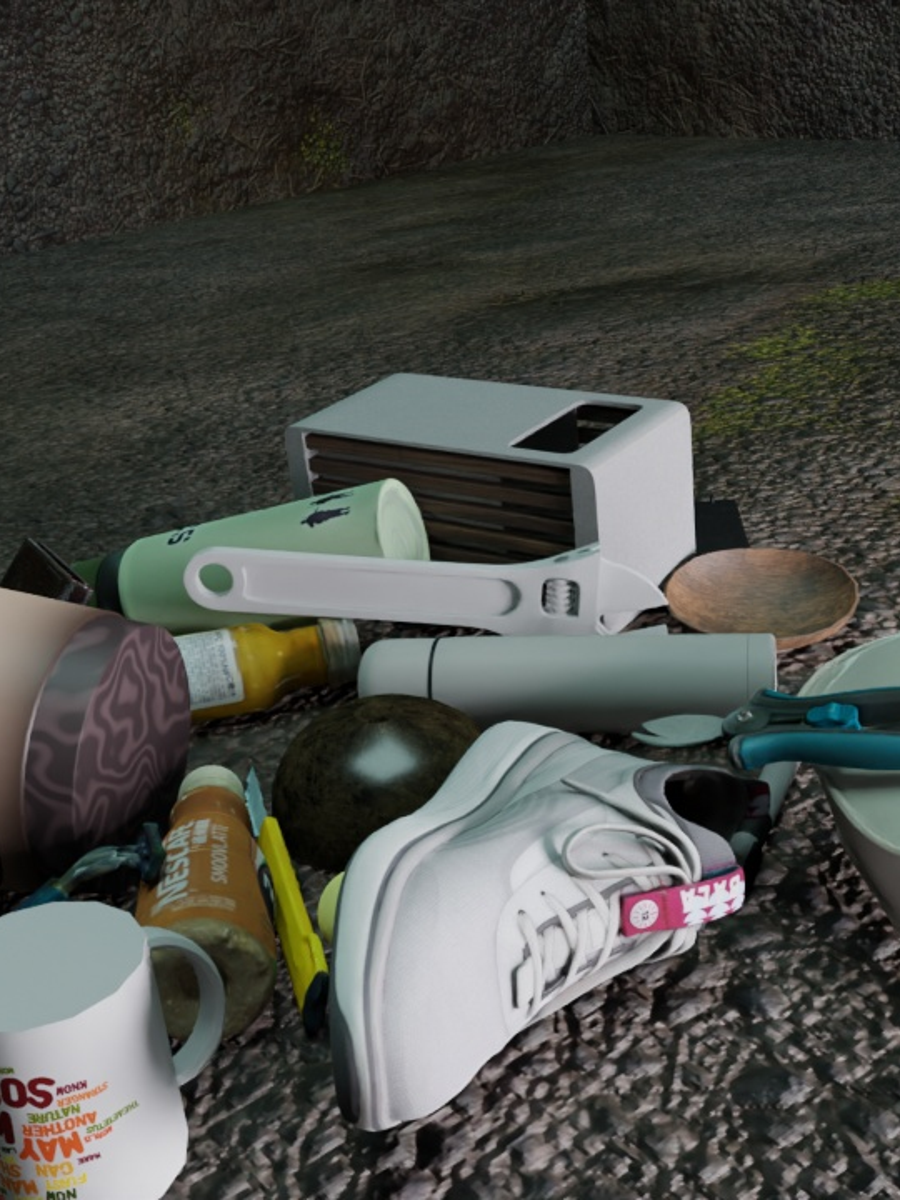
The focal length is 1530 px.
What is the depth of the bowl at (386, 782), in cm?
76.4
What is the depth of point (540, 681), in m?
0.80
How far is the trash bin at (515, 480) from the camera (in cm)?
97.3
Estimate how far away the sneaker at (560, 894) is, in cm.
59.3
